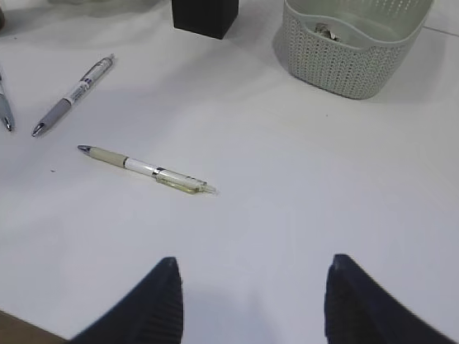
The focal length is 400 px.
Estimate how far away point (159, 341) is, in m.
0.09
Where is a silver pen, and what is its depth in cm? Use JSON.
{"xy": [63, 106], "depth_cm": 44.7}
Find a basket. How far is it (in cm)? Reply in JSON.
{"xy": [382, 45], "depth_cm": 41.9}
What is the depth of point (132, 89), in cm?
48.3
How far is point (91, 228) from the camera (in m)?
0.37
